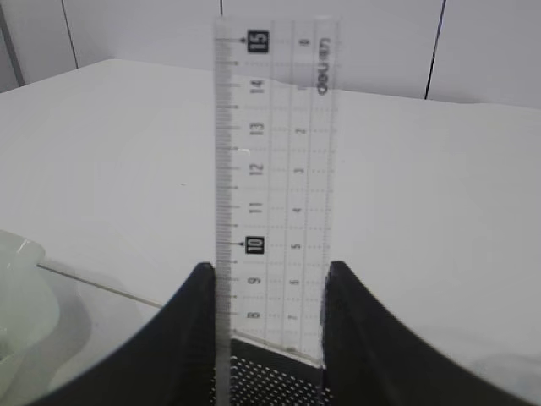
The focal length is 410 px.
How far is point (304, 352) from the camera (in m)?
0.123
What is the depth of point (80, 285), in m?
0.331
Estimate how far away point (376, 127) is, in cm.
60.7
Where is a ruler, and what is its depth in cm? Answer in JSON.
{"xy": [275, 169], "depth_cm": 10.9}
